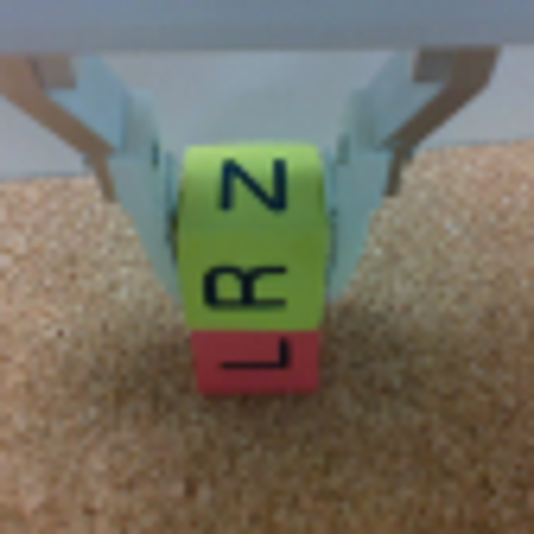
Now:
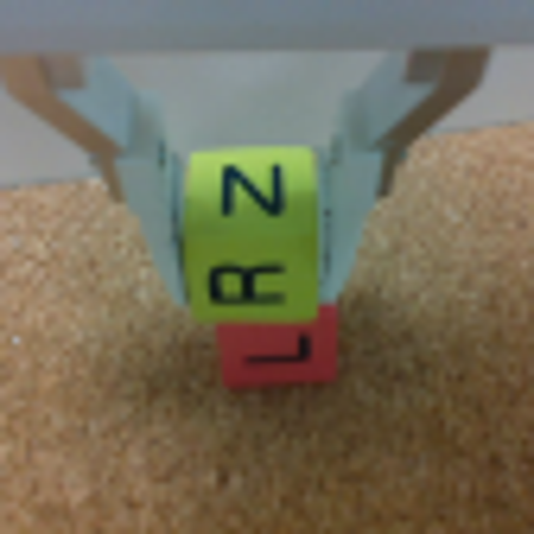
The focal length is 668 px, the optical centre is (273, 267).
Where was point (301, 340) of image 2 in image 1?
[282, 346]
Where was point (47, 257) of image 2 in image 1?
[26, 251]
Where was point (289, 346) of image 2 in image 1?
[270, 353]
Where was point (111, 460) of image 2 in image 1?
[71, 465]
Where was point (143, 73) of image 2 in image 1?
[137, 69]
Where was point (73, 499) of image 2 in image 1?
[27, 504]
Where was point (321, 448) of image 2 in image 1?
[298, 462]
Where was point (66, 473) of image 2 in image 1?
[22, 476]
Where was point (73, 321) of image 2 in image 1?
[45, 318]
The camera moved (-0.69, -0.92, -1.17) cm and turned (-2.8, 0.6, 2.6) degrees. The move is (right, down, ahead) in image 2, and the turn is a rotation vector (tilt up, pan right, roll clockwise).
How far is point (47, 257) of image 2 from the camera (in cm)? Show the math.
Match in image 1: (26, 251)
Lens distortion: small
Without the rotation = (26, 251) rotated by (2.8, -0.6, -2.6) degrees = (16, 230)
Shift in x = 16 - 47 = -31 px
Pixels from centre = 16 - 273 = -257 px
Depth = (focal length · move right - pixels from centre · move ahead) / shift = (668 · (-0.69) - (-257) · (-1.17)) / (-31) = (-460.92 - 300.69) / (-31) = -761.61 / (-31) = 24.6 cm
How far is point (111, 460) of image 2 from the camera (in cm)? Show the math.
Match in image 1: (71, 465)
Lens distortion: small
Without the rotation = (71, 465) rotated by (2.8, -0.6, -2.6) degrees = (74, 440)
Shift in x = 74 - 111 = -37 px
Pixels from centre = 74 - 273 = -199 px
Depth = (focal length · move right - pixels from centre · move ahead) / shift = (668 · (-0.69) - (-199) · (-1.17)) / (-37) = (-460.92 - 232.83) / (-37) = -693.75 / (-37) = 18.8 cm
